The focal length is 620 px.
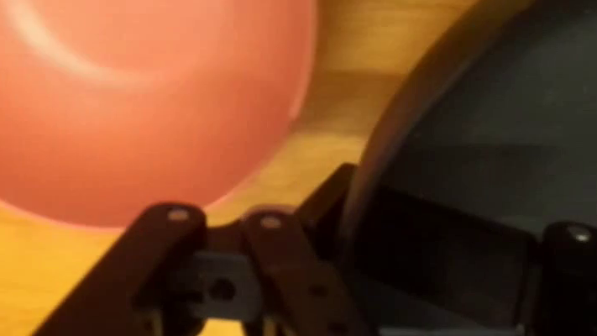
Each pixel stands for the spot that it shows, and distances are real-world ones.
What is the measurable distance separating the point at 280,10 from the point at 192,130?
6.3 centimetres

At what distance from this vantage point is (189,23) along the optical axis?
0.248 metres

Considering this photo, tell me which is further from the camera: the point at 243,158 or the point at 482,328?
the point at 243,158

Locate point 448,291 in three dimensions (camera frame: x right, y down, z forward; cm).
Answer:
(2.4, 2.0, 10.6)

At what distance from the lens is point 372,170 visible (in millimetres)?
119

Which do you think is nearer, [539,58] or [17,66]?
[539,58]

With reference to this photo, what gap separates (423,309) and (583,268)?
0.098ft

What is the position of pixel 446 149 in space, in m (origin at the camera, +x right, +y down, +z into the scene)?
(0.036, -0.005, 0.158)

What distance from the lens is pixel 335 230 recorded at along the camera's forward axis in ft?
0.432

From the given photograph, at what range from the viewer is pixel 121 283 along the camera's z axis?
10.3 centimetres

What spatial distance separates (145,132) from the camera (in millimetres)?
257

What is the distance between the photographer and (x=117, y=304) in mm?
98

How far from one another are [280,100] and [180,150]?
0.056m

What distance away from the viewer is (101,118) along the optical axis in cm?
26.3

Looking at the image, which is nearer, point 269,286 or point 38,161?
point 269,286

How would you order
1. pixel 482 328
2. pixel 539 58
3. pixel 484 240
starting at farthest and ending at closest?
pixel 539 58, pixel 484 240, pixel 482 328

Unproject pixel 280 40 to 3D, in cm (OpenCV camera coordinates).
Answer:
(-0.7, -4.5, 21.7)

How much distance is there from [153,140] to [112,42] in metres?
0.047

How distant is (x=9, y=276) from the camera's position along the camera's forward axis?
338 millimetres

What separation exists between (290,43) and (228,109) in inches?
1.78

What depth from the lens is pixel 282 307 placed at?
0.099 meters

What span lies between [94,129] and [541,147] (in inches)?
7.07

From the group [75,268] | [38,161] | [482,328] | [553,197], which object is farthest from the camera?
[75,268]
